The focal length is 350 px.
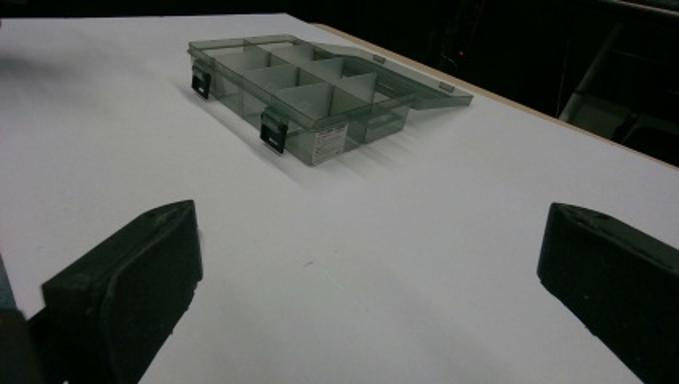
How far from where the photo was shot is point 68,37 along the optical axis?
1.390 feet

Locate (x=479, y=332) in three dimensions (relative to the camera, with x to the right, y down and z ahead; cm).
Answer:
(7.4, 7.3, 18.1)

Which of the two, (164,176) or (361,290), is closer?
(361,290)

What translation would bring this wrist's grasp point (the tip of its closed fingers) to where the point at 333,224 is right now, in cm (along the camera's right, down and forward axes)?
(-1.2, 1.3, 11.5)

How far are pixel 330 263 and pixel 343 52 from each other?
411mm

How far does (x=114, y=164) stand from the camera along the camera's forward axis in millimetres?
244

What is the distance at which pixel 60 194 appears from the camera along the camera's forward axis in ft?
0.699

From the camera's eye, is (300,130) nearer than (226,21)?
Yes

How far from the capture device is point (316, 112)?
313mm

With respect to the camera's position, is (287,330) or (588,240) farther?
(287,330)

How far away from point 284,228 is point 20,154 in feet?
0.631

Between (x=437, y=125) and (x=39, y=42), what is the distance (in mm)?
465

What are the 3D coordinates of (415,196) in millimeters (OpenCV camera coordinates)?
(59, 2, 266)

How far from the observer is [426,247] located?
22.4 centimetres

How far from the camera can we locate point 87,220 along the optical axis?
0.200 m

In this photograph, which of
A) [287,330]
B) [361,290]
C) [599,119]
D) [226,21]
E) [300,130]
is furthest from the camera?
[599,119]

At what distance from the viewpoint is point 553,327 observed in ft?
0.622

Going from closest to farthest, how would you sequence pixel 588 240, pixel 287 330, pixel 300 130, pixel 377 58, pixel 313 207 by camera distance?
pixel 588 240, pixel 287 330, pixel 313 207, pixel 300 130, pixel 377 58

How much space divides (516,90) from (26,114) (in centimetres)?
174.9

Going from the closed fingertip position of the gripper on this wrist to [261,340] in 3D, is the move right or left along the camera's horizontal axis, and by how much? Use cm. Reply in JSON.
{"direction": "left", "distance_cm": 4.4}

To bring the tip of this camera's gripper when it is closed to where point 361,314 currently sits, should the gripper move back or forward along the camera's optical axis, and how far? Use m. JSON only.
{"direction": "forward", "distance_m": 0.066}

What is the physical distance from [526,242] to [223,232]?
20.5 cm

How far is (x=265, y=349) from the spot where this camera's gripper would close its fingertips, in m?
0.087

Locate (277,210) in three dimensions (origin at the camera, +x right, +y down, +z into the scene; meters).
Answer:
(-0.040, 0.012, 0.231)

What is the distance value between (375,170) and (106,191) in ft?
0.627

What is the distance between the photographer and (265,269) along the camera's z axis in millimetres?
191

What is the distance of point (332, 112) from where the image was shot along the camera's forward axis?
322mm
